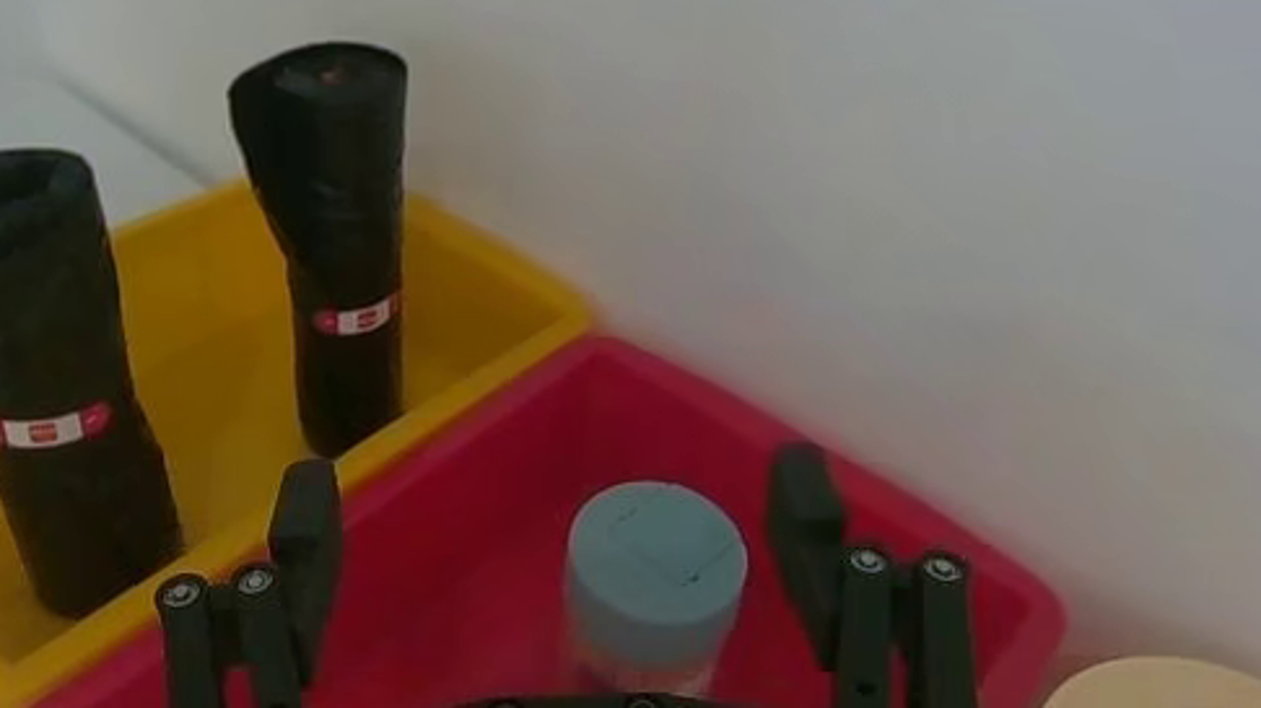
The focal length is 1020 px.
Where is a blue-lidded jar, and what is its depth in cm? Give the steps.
Pixel: (649, 571)
Edge pixels: (566, 576), (741, 595)
Size in pixels = sqrt((741 - 566)^2 + (595 - 576)^2) = 176 px
True size: about 4.7 cm
Distance from the camera = focal length * true size / size in pixels = 1020 * 4.7 / 176 = 27.2 cm
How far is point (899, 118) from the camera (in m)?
0.291
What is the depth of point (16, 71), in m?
0.730
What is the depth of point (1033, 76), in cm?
26.1
